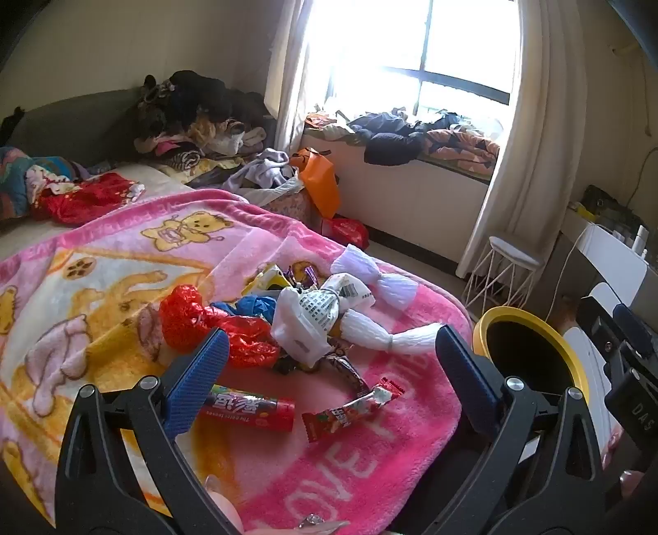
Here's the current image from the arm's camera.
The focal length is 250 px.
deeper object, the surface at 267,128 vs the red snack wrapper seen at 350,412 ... The surface at 267,128
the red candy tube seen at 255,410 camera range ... 191 mm
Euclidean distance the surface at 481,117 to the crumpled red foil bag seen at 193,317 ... 1911 mm
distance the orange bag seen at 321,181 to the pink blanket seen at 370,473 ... 1541 mm
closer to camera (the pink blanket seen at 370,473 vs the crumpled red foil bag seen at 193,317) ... The pink blanket
